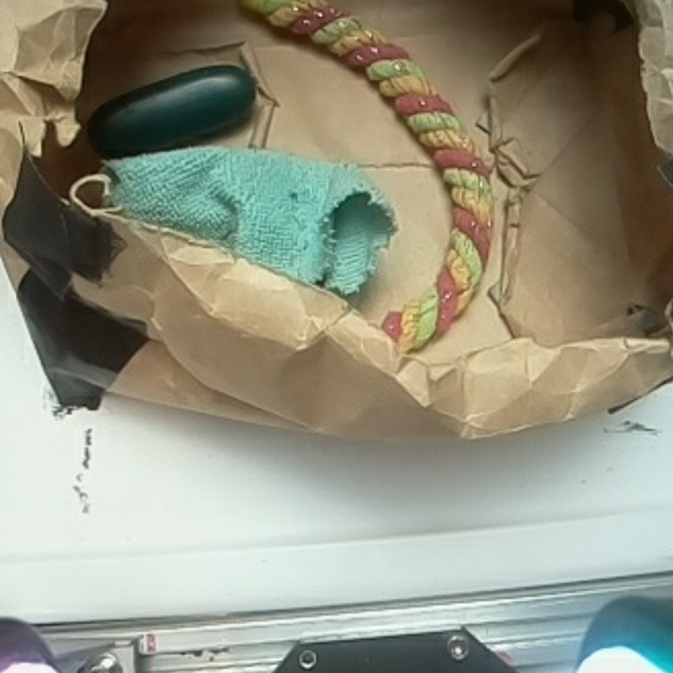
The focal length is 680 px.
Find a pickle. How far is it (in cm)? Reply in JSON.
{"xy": [167, 109], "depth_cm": 28.9}
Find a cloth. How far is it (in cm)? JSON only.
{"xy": [255, 206], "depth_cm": 25.4}
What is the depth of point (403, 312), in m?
0.289
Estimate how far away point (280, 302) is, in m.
0.193
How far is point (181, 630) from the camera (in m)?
0.286
